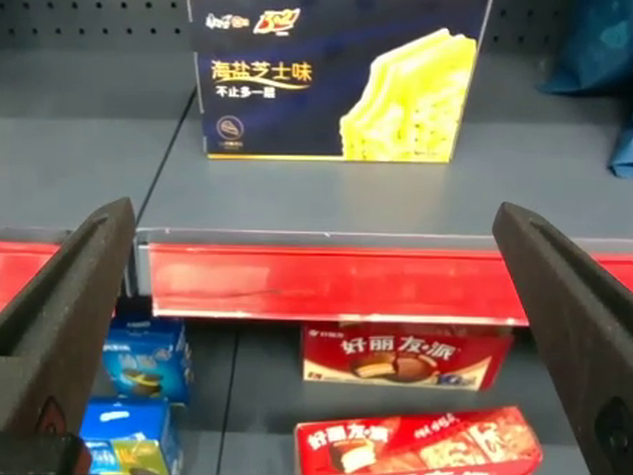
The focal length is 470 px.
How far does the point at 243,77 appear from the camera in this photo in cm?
29.0

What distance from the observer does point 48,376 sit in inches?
2.88

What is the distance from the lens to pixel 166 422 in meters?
0.500

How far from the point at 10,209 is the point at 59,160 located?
0.190 ft

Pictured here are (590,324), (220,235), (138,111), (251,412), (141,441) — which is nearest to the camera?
(590,324)

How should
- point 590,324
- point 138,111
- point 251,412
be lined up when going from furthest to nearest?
point 251,412, point 138,111, point 590,324

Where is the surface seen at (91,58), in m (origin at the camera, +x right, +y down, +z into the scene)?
(-0.225, -0.179, 0.453)

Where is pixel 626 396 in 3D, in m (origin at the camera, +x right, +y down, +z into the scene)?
(0.050, 0.026, 0.079)

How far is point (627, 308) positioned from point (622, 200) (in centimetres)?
25.4

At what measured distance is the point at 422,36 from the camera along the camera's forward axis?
0.914ft

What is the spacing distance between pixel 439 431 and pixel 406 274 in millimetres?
322

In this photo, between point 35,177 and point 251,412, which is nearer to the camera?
point 35,177

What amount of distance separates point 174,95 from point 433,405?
526 mm

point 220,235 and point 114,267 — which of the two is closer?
point 114,267

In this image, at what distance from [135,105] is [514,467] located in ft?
1.654

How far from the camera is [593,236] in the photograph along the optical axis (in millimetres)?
275

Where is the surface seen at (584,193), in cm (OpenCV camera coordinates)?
(16.9, -2.8, 30.9)

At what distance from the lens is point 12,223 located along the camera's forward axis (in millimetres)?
257

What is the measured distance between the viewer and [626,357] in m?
0.080

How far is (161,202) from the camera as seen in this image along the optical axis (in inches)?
11.14

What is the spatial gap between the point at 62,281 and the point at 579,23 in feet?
1.543

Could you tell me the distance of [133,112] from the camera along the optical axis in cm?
36.9

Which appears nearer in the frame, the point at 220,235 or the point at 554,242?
the point at 554,242
